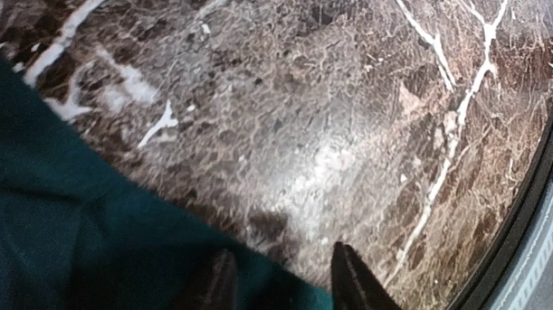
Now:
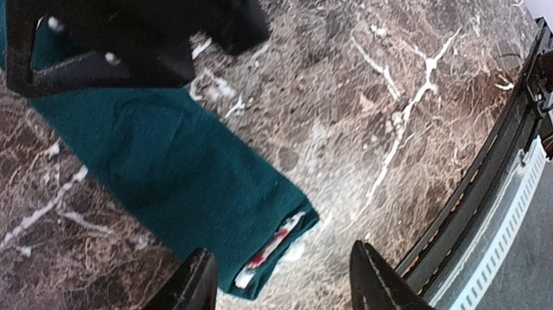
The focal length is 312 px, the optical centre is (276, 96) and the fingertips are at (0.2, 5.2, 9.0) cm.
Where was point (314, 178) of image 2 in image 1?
[315, 247]
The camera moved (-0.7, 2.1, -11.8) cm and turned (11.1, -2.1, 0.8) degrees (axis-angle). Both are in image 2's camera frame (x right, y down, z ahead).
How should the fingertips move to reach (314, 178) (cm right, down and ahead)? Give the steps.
Same point in image 1: (315, 247)
Lens distortion: large, but it has little effect on this depth
With the camera's turn undone = (315, 247) rotated by (-11.1, 2.1, -0.8) degrees = (335, 331)
Parallax in y = 331 - 178 = 153 px
Pixels from centre = 331 - 96 = 235 px
Depth = (focal length * move down - pixels from centre * move ahead) / parallax = (312 * 2.1 - 235 * (-11.8)) / 153 = (655.2 - (-2773)) / 153 = 3428.2 / 153 = 22.4 cm
Right of the camera ≈ 2.8 cm
Down from the camera ≈ 6.1 cm
Offset = (right, down, depth) - fingertips = (2.8, 6.1, 22.4) - (0.2, 5.2, 9.0) = (2.6, 0.9, 13.4) cm
Would closing now pinch that exact spot? no
